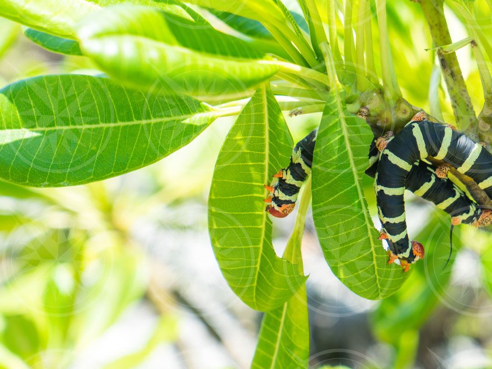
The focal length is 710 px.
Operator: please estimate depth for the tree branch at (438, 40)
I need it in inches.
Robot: The depth is 14.6 in.
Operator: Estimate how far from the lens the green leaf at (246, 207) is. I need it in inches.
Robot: Around 13.0 in.
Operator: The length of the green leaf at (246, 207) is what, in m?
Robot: It's 0.102 m long.
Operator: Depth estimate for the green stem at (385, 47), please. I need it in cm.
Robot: I'd say 32.4 cm.
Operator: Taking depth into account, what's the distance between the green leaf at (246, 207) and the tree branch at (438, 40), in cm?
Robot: That's roughly 13.3 cm.
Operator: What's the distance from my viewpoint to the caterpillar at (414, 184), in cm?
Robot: 34.2 cm or so.
